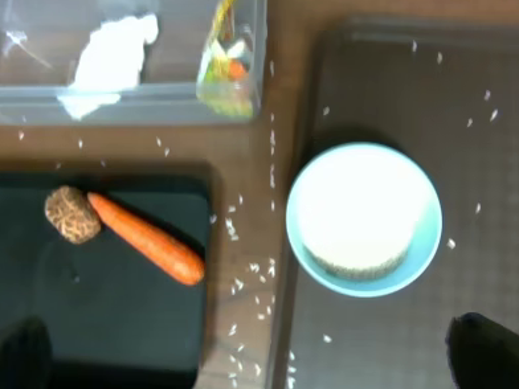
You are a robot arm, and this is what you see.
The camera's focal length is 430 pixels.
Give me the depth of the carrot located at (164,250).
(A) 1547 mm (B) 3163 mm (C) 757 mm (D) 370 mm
D

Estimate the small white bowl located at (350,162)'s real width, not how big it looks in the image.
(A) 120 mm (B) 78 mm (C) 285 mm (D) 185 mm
A

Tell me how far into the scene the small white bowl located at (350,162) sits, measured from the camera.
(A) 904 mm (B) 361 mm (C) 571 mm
B

